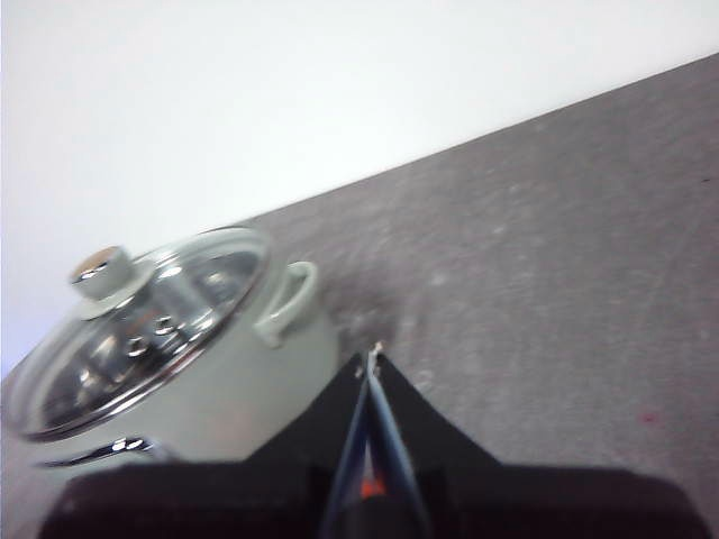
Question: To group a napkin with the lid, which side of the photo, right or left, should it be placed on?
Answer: Left.

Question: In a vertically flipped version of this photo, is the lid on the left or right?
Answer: Left.

